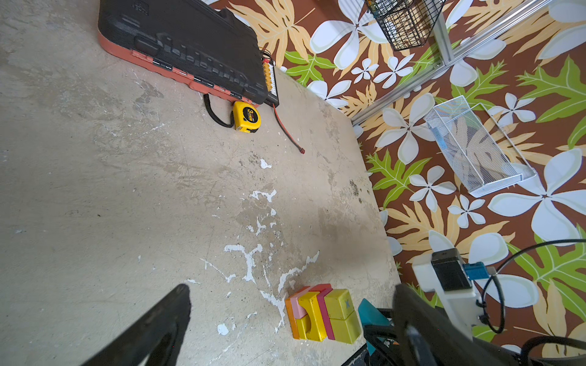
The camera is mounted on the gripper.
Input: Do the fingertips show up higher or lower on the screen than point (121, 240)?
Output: Lower.
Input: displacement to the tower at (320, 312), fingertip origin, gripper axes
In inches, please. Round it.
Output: 2 inches right, 9 inches down, 5 inches forward.
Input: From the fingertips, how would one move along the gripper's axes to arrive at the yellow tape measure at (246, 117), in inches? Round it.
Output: 3 inches left, 0 inches up, 14 inches forward.
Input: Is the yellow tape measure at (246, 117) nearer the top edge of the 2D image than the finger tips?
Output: Yes.
